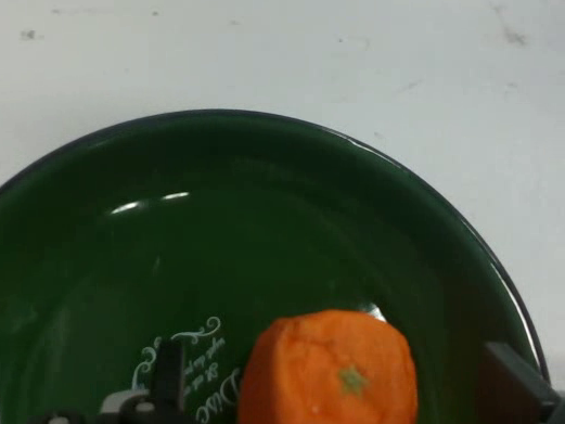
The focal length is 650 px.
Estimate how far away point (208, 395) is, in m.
0.242
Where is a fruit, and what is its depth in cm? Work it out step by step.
Location: (332, 386)
Edge pixels: (240, 387), (416, 387)
Size in pixels = 416 - 240 = 176 px
Actual size: about 5.8 cm
Depth = focal length * actual size / size in pixels = 650 * 5.8 / 176 = 21.4 cm
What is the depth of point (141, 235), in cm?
26.2
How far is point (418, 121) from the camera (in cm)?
29.9
